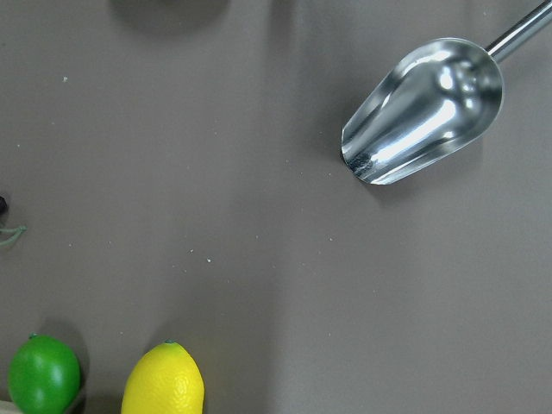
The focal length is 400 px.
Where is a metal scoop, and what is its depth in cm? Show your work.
Location: (440, 98)
Opposite edges: (428, 43), (477, 135)
Size in the image = √((477 - 428)² + (135 - 43)²) = 104 px
Actual size ≈ 9.2 cm
Depth = focal length × actual size / size in the image = 400 × 9.2 / 104 = 35.4 cm
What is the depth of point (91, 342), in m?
0.382
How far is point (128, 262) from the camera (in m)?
0.389
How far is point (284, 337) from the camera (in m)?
0.369
